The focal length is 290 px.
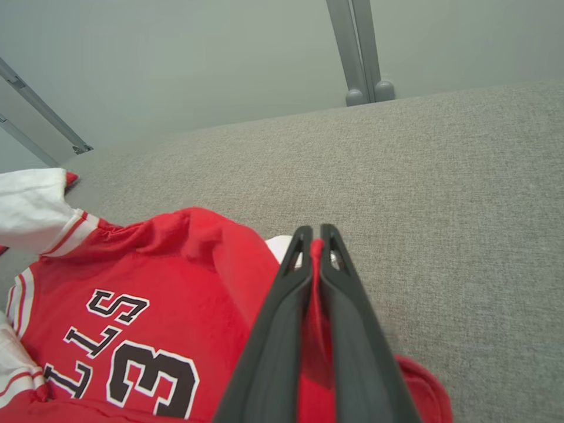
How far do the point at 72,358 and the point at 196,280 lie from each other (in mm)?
107

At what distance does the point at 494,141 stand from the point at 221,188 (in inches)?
9.63

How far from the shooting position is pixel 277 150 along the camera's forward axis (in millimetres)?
308

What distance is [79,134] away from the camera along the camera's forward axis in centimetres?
91.1

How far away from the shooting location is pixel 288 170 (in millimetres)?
275

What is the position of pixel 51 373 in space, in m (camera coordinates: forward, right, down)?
(0.219, -0.170, 0.120)

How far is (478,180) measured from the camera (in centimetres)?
19.4

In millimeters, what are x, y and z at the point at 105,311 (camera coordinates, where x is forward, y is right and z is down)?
(234, -137, 78)

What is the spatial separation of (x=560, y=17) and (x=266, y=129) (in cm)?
45.6

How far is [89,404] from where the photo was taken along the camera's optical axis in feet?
0.612

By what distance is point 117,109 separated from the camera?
0.780m

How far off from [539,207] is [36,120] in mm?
1115

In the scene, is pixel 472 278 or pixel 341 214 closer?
pixel 472 278

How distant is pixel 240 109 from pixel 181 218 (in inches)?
19.55

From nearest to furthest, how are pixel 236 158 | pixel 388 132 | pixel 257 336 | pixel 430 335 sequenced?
pixel 257 336 < pixel 430 335 < pixel 388 132 < pixel 236 158

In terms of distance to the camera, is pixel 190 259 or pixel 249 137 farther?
pixel 249 137

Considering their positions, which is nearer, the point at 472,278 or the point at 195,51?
the point at 472,278

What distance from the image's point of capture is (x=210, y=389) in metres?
0.166

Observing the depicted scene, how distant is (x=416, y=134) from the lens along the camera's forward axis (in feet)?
0.821

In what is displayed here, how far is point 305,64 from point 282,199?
1.352ft

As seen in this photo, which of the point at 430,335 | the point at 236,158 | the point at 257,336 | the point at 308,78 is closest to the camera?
the point at 257,336

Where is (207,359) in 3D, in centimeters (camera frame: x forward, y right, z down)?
(17.8, -4.5, 9.0)

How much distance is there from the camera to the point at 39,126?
0.843 meters
